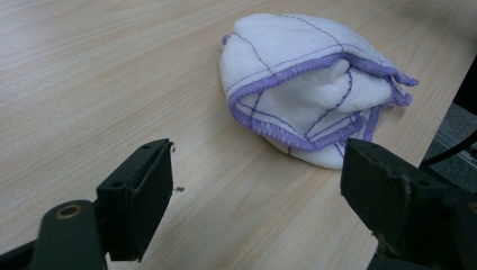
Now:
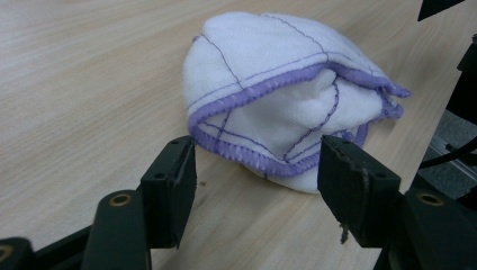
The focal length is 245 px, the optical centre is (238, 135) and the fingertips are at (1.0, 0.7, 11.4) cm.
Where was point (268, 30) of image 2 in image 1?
[290, 28]
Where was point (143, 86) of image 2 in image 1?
[181, 78]
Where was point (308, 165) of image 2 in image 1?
[326, 142]
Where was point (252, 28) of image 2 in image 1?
[276, 26]
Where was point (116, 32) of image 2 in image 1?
[155, 33]
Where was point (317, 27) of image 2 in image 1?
[332, 24]
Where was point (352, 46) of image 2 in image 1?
[364, 41]
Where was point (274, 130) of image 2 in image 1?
[297, 111]
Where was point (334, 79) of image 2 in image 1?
[348, 68]
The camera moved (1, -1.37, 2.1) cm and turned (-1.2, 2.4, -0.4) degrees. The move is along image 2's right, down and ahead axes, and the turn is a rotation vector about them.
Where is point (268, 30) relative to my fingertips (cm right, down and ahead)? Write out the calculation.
Match in image 1: (290, 28)
Lens distortion: small
With the camera's turn undone = (290, 28) rotated by (1.2, -2.4, 0.4) degrees = (281, 23)
Parallax in x = 281 - 268 = 13 px
Pixels from centre = 281 - 238 = 43 px
Depth = (focal length · move right - pixels from centre · move ahead) / parallax = (245 · 1 - 43 · 2.1) / 13 = (245 - 90.3) / 13 = 154.7 / 13 = 11.9 cm
Right of the camera = (x - centre x) · depth / focal length = (268 - 238) · 11.9 / 245 = 1.5 cm
Down from the camera = (y - centre y) · depth / focal length = (30 - 135) · 11.9 / 245 = -5.1 cm
Offset = (right, down, depth) - fingertips = (1.5, -5.1, 11.9) - (1.0, 0.7, 11.4) = (0.5, -5.8, 0.5) cm
Between the fingers? no
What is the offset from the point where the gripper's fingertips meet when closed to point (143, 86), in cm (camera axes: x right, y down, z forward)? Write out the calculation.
Match in image 1: (181, 78)
Lens distortion: small
With the camera's turn undone = (181, 78) rotated by (1.2, -2.4, 0.4) degrees = (170, 71)
Parallax in x = 170 - 143 = 27 px
Pixels from centre = 170 - 238 = -68 px
Depth = (focal length · move right - pixels from centre · move ahead) / parallax = (245 · 1 - (-68) · 2.1) / 27 = (245 - (-142.8)) / 27 = 387.8 / 27 = 14.4 cm
Right of the camera = (x - centre x) · depth / focal length = (143 - 238) · 14.4 / 245 = -5.6 cm
Down from the camera = (y - centre y) · depth / focal length = (86 - 135) · 14.4 / 245 = -2.9 cm
Offset = (right, down, depth) - fingertips = (-5.6, -2.9, 14.4) - (1.0, 0.7, 11.4) = (-6.6, -3.6, 3.0) cm
Between the fingers? no
